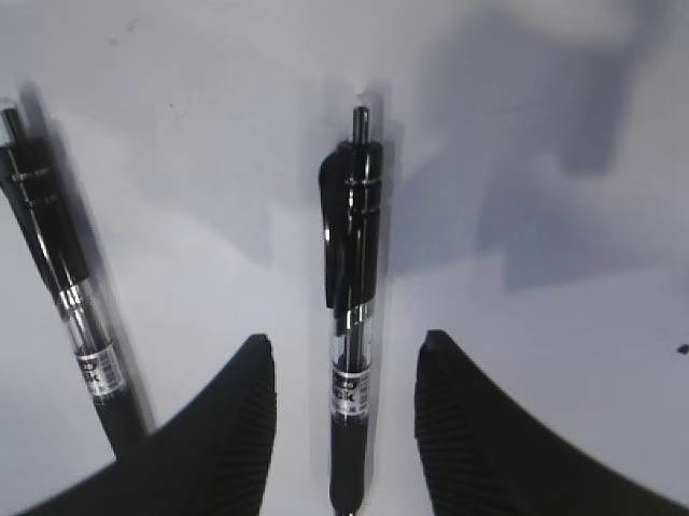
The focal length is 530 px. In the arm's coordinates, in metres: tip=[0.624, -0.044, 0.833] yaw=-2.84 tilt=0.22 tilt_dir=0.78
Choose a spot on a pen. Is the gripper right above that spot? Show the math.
Pen: at (350, 183)
Where the gripper would land: (356, 290)
Gap right in the picture ≈ -0.002 m
Gap up in the picture ≈ 0.029 m
Picture right, in the arm's axes = (cos(yaw), sin(yaw)) = (cos(-2.84), sin(-2.84)) = (-0.955, -0.297)
Picture up, in the arm's axes = (-sin(yaw), cos(yaw)) = (0.297, -0.955)
Move = gap right × picture right + gap up × picture up = -0.002 × (-0.955, -0.297) + 0.029 × (0.297, -0.955) = (0.011, -0.027) m
New position = tip + move = (0.624, -0.044) + (0.011, -0.027) = (0.635, -0.071) m
Length of the move = √(0.011² + (-0.027)²) = 0.029 m
Lined up (within 0.02 m)? 0.029 ≥ 0.02, so no
